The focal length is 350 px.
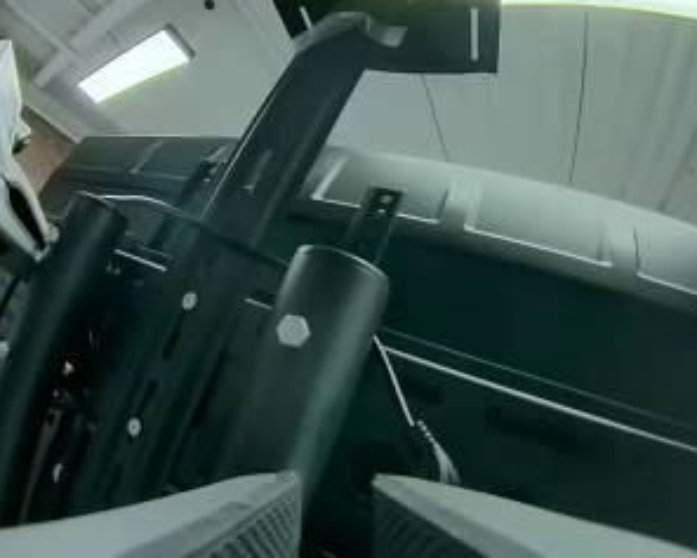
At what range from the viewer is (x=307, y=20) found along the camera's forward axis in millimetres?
383

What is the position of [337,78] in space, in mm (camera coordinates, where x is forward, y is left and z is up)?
(262, 8, 158)

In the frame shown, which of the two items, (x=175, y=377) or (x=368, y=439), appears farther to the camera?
(x=175, y=377)

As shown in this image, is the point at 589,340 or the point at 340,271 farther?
the point at 589,340

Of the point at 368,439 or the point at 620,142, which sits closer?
the point at 368,439

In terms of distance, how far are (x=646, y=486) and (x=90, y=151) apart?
830 mm

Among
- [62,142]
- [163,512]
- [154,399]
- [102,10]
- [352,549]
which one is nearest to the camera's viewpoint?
[163,512]

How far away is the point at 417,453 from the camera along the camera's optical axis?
149 millimetres

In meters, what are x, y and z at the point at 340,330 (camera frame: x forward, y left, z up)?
(0.145, 0.003, -0.021)

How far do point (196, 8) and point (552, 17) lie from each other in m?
1.674

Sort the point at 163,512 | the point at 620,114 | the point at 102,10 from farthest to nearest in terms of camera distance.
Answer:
the point at 102,10 > the point at 620,114 > the point at 163,512

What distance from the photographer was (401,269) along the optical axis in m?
0.299

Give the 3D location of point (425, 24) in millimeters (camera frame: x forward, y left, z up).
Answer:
(336, -82, 273)

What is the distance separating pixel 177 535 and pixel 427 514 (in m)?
0.057

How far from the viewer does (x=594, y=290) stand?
25.7cm

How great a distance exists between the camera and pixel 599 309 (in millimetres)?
249

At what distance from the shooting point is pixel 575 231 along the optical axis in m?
0.293

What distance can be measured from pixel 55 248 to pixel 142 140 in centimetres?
40.1

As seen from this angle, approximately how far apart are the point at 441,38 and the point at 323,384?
1.262 ft

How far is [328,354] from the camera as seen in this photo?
0.463ft

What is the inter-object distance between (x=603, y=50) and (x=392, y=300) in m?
1.537

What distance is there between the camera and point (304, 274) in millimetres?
154

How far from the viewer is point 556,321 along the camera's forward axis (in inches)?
9.92
